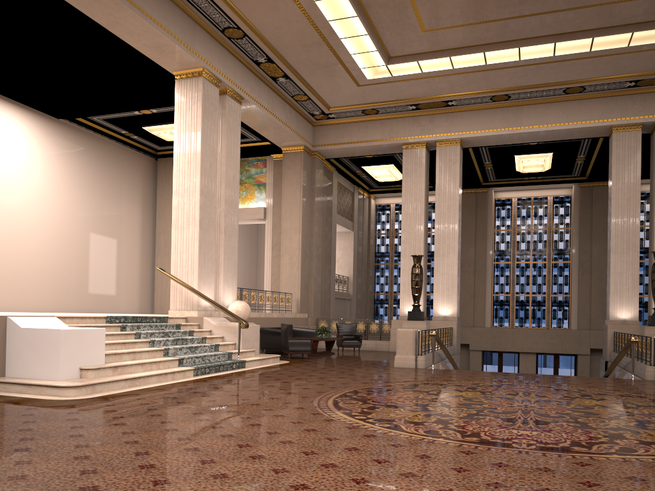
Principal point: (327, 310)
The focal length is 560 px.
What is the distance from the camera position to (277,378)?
936cm

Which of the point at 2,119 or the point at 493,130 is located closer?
the point at 2,119

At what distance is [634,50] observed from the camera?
12968mm

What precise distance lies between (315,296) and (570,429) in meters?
13.2

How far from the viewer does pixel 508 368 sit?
74.4 ft

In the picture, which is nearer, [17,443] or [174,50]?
[17,443]

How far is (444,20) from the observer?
475 inches

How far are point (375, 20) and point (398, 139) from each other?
17.2ft

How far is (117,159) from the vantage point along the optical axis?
704 inches

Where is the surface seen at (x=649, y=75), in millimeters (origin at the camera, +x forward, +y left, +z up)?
(14119, -8069, 5892)

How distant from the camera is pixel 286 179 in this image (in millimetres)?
17812

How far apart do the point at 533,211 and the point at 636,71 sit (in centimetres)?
903

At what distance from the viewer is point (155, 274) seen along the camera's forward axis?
19439mm

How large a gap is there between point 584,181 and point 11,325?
20469mm

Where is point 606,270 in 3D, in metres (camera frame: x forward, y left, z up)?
(21.36, -10.56, 1.52)

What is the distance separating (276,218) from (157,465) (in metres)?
15.4

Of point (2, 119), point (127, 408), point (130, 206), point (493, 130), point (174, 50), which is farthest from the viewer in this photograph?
point (130, 206)

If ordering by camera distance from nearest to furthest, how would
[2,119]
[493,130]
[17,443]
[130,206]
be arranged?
[17,443] → [2,119] → [493,130] → [130,206]

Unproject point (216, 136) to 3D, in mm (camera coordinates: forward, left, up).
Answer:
(12811, 2523, 3950)

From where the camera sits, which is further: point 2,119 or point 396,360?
point 2,119

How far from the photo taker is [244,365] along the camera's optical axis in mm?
10963

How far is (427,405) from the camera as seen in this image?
6.84 metres

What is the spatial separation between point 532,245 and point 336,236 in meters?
7.96
